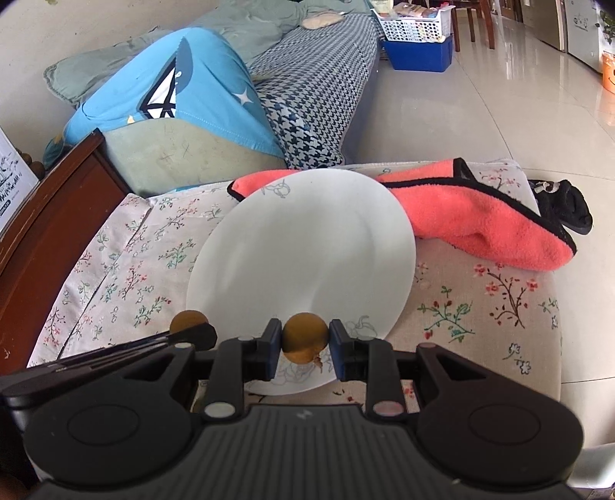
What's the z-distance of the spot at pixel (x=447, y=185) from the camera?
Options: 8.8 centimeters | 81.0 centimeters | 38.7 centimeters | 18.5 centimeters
18.5 centimeters
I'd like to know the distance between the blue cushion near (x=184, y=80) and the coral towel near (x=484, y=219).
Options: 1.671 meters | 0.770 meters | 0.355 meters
0.355 meters
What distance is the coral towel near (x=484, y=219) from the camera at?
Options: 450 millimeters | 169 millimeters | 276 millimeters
169 millimeters
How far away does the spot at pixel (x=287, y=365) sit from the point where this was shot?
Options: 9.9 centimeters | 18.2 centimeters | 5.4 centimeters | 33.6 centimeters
18.2 centimeters
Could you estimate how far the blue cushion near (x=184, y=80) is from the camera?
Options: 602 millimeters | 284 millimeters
284 millimeters
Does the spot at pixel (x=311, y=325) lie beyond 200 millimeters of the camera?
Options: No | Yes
No
